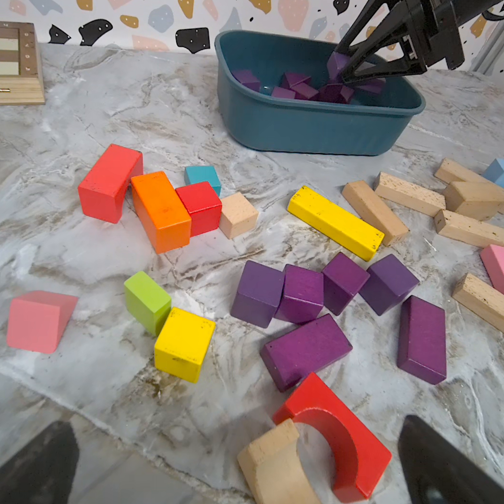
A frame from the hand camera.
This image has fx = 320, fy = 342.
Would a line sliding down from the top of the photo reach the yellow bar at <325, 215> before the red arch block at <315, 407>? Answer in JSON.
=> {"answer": "yes"}
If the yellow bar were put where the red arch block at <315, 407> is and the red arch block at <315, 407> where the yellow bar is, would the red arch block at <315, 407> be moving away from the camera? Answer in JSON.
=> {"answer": "yes"}
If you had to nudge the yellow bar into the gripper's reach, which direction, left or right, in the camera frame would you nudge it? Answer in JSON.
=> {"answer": "left"}
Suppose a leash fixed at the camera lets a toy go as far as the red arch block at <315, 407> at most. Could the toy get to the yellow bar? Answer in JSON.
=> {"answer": "no"}
